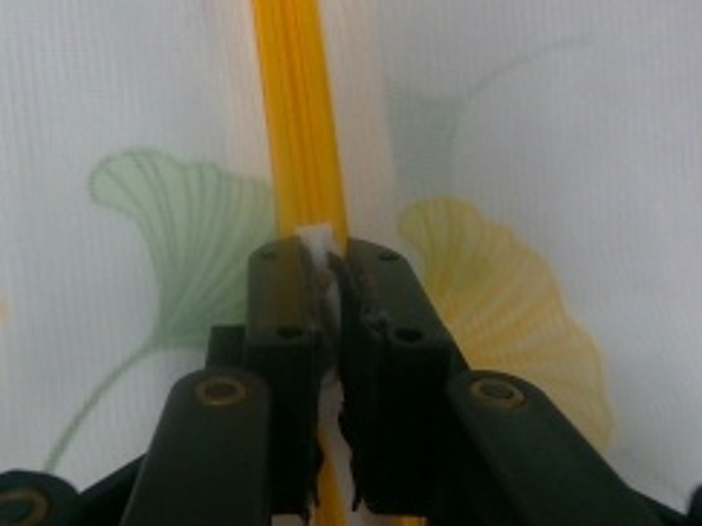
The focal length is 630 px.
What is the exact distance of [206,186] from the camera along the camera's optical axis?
0.101 metres

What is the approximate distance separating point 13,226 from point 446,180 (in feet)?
0.237

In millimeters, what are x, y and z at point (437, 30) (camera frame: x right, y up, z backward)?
(14, 39, -108)

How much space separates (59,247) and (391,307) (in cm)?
5.4

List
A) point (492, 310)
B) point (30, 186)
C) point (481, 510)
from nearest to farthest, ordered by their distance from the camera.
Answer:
point (481, 510) → point (30, 186) → point (492, 310)

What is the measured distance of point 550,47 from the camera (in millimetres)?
111

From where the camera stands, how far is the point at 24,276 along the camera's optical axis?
9.4cm

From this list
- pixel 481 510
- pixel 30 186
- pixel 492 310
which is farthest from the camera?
pixel 492 310

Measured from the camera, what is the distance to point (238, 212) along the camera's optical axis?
103 millimetres

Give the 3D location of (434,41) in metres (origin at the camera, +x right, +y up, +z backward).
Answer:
(0.014, 0.037, -0.108)

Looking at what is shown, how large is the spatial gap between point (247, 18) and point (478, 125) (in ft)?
0.141

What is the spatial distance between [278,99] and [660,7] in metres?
0.086

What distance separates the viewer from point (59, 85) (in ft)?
0.306

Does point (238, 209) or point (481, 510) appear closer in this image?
point (481, 510)

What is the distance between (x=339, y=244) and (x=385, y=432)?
0.035 m

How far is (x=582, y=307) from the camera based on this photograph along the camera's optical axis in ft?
0.378

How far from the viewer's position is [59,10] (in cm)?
9.3

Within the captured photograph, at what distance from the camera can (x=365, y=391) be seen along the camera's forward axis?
8.0cm

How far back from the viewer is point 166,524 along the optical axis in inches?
2.04

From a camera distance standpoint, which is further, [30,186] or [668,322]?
[668,322]

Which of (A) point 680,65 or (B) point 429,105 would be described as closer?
(B) point 429,105

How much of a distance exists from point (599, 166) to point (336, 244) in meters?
0.048

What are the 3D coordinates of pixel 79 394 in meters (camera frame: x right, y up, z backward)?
(-0.046, -0.022, -0.101)
